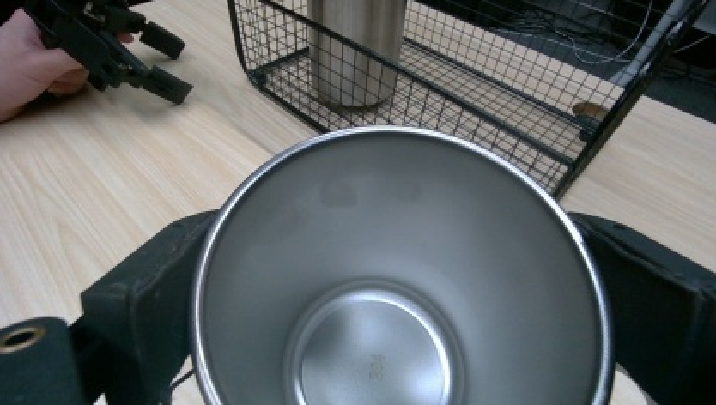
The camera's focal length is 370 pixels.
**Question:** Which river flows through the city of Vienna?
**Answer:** The Danube flows through Vienna.

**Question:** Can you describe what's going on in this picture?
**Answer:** A black gripper is holding a round, shiny metal container, seen from above so its empty inside is visible. Beyond it, on a light wooden table, a black wire basket has another metal container in it. At the upper left, a person's hand is next to a second black gripper-like device.

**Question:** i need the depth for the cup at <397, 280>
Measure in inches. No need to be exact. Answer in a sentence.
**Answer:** The camera is 4 in from the cup at <397, 280>.

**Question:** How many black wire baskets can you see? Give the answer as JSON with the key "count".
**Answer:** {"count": 1}

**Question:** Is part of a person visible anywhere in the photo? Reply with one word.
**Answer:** Yes

